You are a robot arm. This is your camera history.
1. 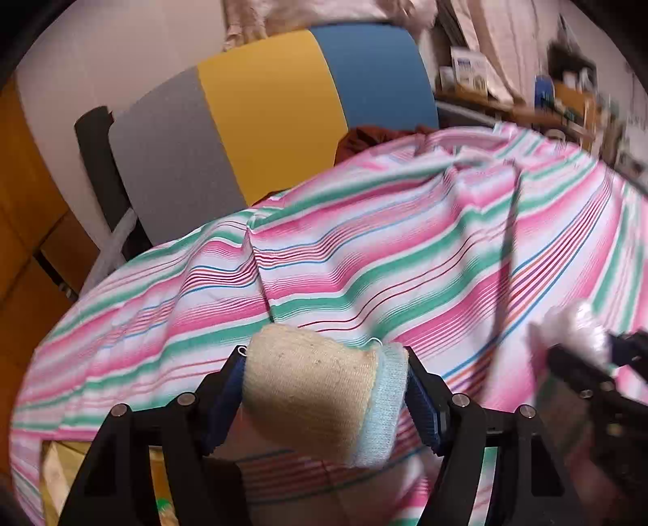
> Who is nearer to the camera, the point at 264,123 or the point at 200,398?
point at 200,398
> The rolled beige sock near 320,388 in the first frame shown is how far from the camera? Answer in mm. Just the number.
87
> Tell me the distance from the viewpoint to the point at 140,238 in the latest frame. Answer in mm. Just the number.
694
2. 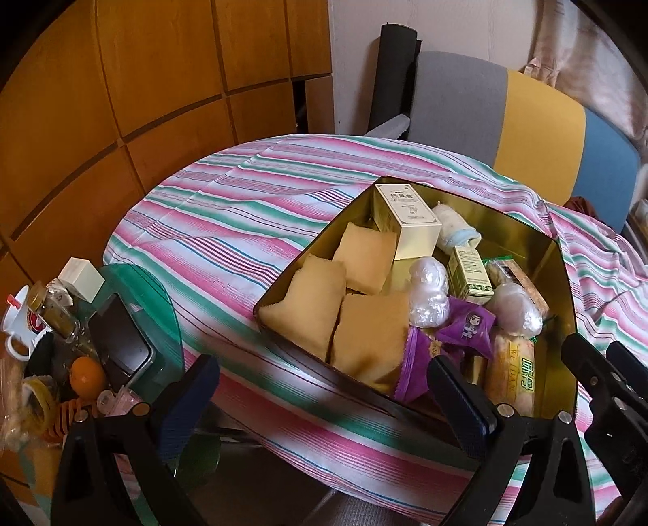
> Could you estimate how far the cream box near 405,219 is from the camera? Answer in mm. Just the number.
247
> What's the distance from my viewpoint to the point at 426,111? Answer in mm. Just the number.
748
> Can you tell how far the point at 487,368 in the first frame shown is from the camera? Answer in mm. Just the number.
120
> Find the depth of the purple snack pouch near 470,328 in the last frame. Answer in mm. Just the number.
171
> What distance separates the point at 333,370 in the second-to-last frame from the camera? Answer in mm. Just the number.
92
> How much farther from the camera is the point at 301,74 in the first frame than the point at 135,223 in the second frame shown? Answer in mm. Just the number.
144
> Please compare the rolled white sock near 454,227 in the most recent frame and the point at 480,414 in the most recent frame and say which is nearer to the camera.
point at 480,414 in the most recent frame
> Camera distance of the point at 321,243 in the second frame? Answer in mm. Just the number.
238
